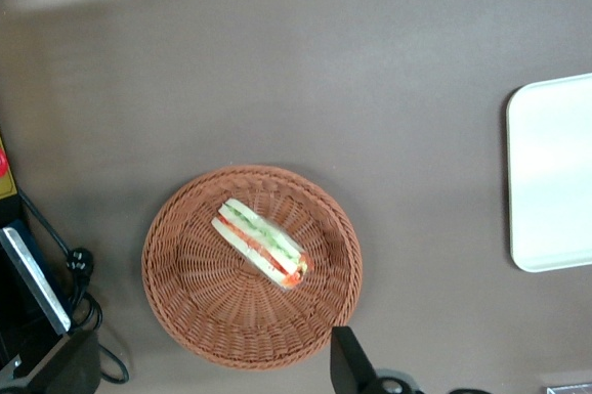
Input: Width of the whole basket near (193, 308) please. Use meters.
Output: around 0.291 meters
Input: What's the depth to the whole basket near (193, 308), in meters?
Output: around 0.577 meters
